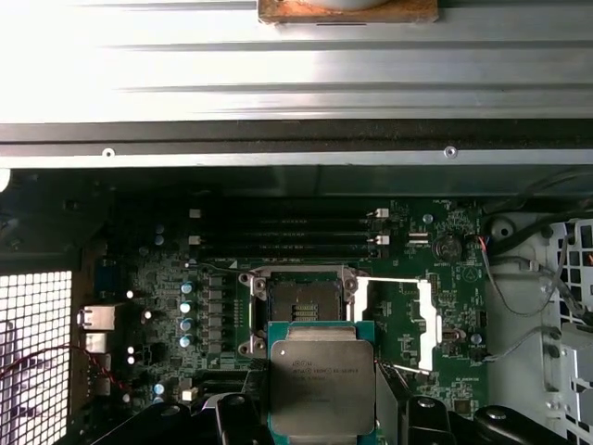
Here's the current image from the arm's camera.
point (312, 249) or point (366, 171) in front: point (366, 171)
more distant: point (374, 375) or point (178, 51): point (178, 51)
closer to camera (point (178, 173) vs point (265, 209)): point (178, 173)
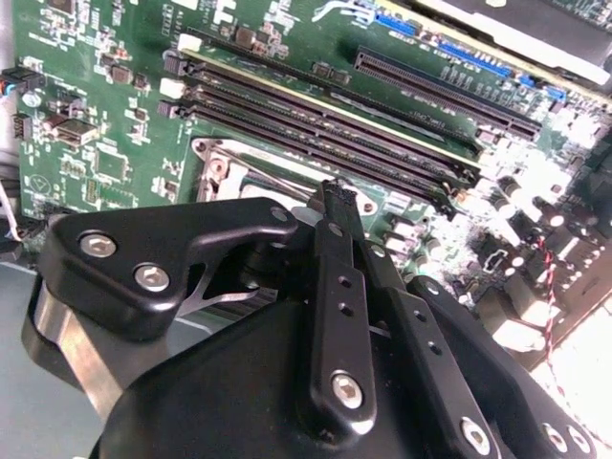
more distant: point (392, 415) or point (168, 100): point (168, 100)
closer to camera (point (101, 21) vs point (63, 343)): point (63, 343)
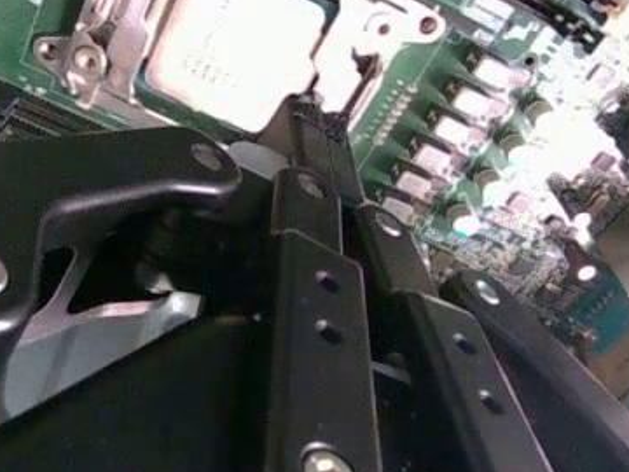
closer to camera (point (74, 425) vs point (411, 443)): point (74, 425)
